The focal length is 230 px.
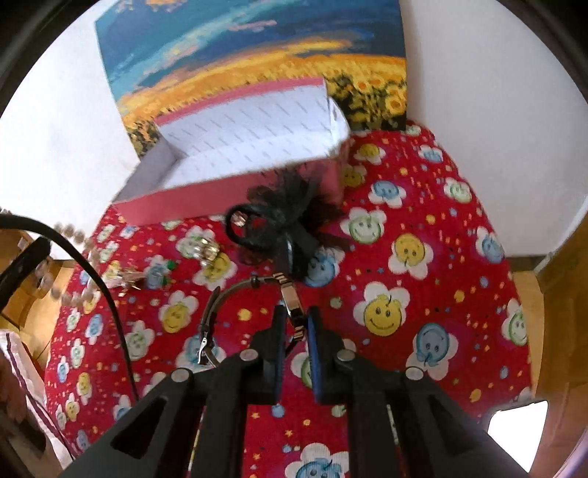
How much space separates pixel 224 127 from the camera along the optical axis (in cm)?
29.9

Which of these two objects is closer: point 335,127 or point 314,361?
point 314,361

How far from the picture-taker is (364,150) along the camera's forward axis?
0.26 meters

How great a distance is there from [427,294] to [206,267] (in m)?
0.18

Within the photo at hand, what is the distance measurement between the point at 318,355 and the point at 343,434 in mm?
75

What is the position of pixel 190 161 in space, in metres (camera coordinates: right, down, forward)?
(-0.171, -0.152, 0.319)

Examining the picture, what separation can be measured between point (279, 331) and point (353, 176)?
0.623 ft

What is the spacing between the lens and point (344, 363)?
0.234 feet

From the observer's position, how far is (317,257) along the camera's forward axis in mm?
178

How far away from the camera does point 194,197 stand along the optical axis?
201mm

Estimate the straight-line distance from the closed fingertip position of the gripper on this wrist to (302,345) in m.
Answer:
0.03

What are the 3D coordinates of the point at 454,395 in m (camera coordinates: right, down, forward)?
(0.105, 0.092, 0.098)

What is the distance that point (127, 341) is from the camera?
6.27 inches

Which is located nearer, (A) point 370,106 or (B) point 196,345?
(B) point 196,345

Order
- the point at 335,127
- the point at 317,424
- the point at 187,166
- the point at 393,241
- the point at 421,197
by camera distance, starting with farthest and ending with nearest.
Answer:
the point at 187,166 → the point at 335,127 → the point at 421,197 → the point at 393,241 → the point at 317,424

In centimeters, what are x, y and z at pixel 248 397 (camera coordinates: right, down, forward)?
(-1.5, 4.7, 6.3)

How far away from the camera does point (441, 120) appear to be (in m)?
0.28

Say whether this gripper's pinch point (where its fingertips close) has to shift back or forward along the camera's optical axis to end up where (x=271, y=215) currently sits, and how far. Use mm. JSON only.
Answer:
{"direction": "forward", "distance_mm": 29}

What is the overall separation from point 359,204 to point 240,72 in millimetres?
260

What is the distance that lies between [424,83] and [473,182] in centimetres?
24.0

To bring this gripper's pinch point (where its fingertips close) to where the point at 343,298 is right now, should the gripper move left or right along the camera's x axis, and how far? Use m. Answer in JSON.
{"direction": "right", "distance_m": 0.034}

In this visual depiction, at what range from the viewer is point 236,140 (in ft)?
1.05

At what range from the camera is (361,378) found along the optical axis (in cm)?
6.3

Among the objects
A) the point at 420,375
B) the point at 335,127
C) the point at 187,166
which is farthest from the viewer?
the point at 187,166

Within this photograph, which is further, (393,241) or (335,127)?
(335,127)

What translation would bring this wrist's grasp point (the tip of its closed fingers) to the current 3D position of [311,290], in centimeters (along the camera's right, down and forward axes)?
(1.1, -1.0, 3.5)

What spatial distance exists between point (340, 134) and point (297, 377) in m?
0.24
